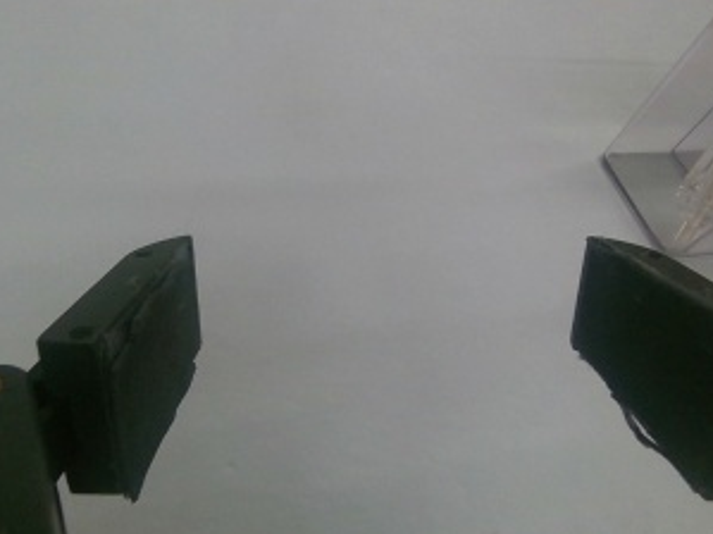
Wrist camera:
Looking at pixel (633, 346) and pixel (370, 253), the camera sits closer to pixel (633, 346).
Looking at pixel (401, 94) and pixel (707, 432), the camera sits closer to pixel (707, 432).
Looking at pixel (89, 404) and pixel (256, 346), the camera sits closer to pixel (89, 404).
